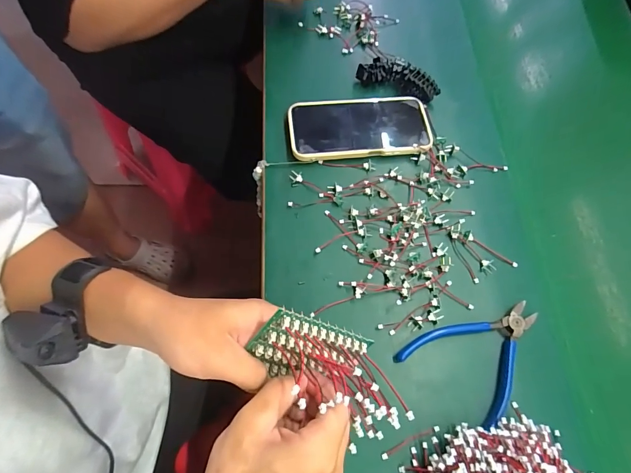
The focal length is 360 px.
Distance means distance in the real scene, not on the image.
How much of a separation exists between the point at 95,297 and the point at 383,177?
0.32 m

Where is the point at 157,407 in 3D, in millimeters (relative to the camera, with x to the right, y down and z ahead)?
(-190, 206, 430)

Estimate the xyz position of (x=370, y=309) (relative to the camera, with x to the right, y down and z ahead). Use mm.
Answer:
(57, 76, 379)

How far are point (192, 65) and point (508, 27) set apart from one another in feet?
3.51

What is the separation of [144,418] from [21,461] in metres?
0.17

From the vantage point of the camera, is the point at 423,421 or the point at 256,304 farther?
the point at 423,421

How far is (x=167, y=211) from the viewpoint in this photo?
125.5cm

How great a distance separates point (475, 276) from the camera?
1.282 feet

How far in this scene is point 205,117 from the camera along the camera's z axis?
627 millimetres

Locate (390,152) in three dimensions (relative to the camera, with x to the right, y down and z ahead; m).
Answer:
(0.090, -0.101, 0.436)

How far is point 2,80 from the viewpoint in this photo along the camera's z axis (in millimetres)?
445

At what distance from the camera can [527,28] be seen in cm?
113.2

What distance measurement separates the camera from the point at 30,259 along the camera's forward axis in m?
0.32

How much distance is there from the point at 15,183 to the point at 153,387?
27.1 centimetres

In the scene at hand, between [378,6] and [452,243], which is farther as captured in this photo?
[378,6]

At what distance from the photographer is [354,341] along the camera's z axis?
265mm

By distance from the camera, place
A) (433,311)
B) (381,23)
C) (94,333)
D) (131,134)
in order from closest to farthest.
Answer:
(94,333) → (433,311) → (381,23) → (131,134)

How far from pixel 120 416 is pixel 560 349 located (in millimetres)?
971

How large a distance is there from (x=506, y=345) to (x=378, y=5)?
609 millimetres

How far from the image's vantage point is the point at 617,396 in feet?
2.77

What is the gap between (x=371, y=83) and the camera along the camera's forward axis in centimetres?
48.2

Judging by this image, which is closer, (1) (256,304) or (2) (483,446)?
(1) (256,304)

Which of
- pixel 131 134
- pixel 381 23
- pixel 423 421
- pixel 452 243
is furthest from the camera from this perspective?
pixel 131 134
